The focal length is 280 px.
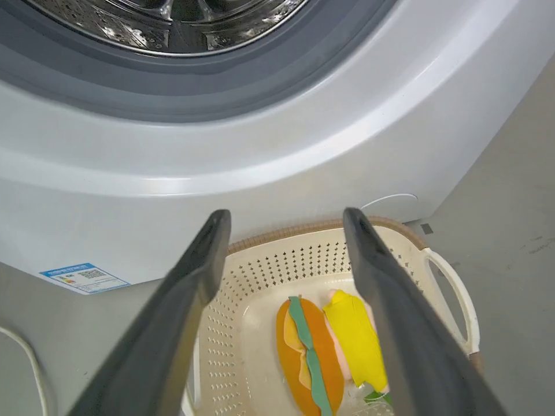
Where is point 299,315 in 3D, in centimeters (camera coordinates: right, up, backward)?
(2.8, -14.2, -37.4)

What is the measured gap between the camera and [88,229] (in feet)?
1.040

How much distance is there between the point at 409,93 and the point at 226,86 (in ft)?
0.536

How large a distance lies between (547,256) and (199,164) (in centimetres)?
59.2

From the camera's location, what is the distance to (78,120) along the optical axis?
228 mm

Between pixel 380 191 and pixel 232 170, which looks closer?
pixel 232 170

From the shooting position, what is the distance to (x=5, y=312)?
500 mm

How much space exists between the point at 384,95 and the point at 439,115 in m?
0.062

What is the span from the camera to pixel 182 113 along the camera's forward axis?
0.782 ft

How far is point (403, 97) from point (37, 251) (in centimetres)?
43.3

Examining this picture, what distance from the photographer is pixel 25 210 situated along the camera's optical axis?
0.898 ft

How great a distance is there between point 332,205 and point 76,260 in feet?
1.107

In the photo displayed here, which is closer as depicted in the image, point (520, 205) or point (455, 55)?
point (455, 55)

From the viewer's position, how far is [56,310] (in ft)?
1.624

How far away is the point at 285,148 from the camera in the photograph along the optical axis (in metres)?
0.294

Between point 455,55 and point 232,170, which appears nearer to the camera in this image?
point 455,55

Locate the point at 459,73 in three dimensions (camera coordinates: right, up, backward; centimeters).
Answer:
(15.4, 11.4, -22.6)

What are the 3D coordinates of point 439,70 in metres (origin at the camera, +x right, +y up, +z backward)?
(0.138, 0.118, -0.229)

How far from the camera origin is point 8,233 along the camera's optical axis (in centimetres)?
29.7

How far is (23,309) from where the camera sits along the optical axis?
19.70 inches

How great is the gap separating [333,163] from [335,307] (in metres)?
0.212

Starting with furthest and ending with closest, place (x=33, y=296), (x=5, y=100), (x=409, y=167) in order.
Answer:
1. (x=33, y=296)
2. (x=409, y=167)
3. (x=5, y=100)

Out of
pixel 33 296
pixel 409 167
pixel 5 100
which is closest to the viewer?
pixel 5 100
